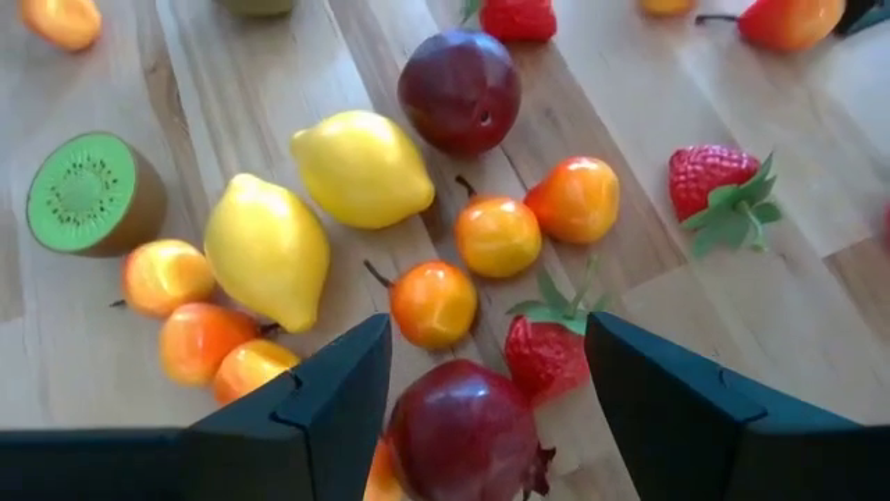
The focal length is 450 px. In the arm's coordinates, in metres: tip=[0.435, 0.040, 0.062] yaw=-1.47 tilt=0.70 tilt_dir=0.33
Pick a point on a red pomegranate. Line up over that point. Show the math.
Red pomegranate: pixel (463, 437)
Spot straight below the gripper: (511, 347)
Offset right in the picture ~ -0.014 m
Offset up in the picture ~ -0.027 m
Picture right, in the arm's axes = (cos(yaw), sin(yaw)) = (cos(-1.47), sin(-1.47)) = (0.101, -0.995)
Picture up, in the arm's axes = (-sin(yaw), cos(yaw)) = (0.995, 0.101)
Move = offset right * picture right + offset up * picture up = -0.014 * (0.101, -0.995) + (-0.027) * (0.995, 0.101) = (-0.028, 0.011) m
Goal = tip + move = (0.435, 0.040) + (-0.028, 0.011) = (0.407, 0.051) m
Length of the move = sqrt((-0.028)**2 + 0.011**2) = 0.030 m
Lined up before moving (within 0.02 m)? 0.030 >= 0.02, so no
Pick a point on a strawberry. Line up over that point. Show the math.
Strawberry: pixel (547, 352)
Spot straight below the gripper: (511, 347)
Offset right in the picture ~ 0.011 m
Offset up in the picture ~ -0.002 m
Picture right, in the arm's axes = (cos(yaw), sin(yaw)) = (cos(-1.47), sin(-1.47)) = (0.101, -0.995)
Picture up, in the arm's axes = (-sin(yaw), cos(yaw)) = (0.995, 0.101)
Move = offset right * picture right + offset up * picture up = 0.011 * (0.101, -0.995) + (-0.002) * (0.995, 0.101) = (-0.001, -0.011) m
Goal = tip + move = (0.435, 0.040) + (-0.001, -0.011) = (0.434, 0.029) m
Length of the move = sqrt((-0.001)**2 + (-0.011)**2) = 0.011 m
Lined up before moving (within 0.02 m)? 0.011 < 0.02, so yes
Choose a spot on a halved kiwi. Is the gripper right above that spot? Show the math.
Halved kiwi: pixel (85, 194)
Spot straight below the gripper: (511, 347)
Offset right in the picture ~ -0.165 m
Offset up in the picture ~ 0.060 m
Picture right, in the arm's axes = (cos(yaw), sin(yaw)) = (cos(-1.47), sin(-1.47)) = (0.101, -0.995)
Picture up, in the arm's axes = (-sin(yaw), cos(yaw)) = (0.995, 0.101)
Move = offset right * picture right + offset up * picture up = -0.165 * (0.101, -0.995) + 0.060 * (0.995, 0.101) = (0.043, 0.170) m
Goal = tip + move = (0.435, 0.040) + (0.043, 0.170) = (0.478, 0.210) m
Length of the move = sqrt(0.043**2 + 0.170**2) = 0.175 m
Lined up (within 0.02 m)? 0.175 >= 0.02, so no
